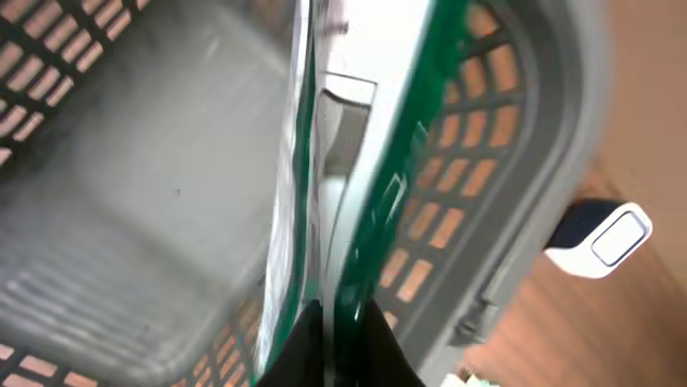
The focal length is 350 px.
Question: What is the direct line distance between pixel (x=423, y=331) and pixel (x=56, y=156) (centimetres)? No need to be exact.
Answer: 33 cm

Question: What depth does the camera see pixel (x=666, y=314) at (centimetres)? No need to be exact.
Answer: 70 cm

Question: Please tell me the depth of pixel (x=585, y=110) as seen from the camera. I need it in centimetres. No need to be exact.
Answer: 17 cm

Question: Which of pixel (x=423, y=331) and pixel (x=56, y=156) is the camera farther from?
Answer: Pixel (x=56, y=156)

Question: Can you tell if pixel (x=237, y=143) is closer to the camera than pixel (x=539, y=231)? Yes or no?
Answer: No

